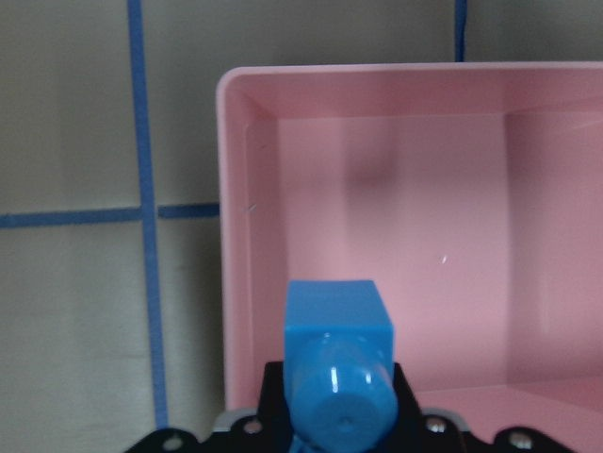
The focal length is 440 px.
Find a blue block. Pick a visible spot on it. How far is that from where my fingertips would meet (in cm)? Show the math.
Where the fingertips would meet: at (337, 385), depth ≈ 16.0 cm
Blue block: at (340, 395), depth ≈ 11.6 cm
Ahead = object depth - fingertip depth = 11.6 - 16.0 = -4.4 cm
Right of the fingertips ≈ -0.3 cm
Down from the fingertips ≈ -1.3 cm
Straight-line distance = √(ahead² + right² + down²) = √((-4.4)² + (-0.3)² + (-1.3)²) = 4.6 cm
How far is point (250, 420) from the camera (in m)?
0.12
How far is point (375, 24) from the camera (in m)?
0.33
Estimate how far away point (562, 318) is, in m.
0.36
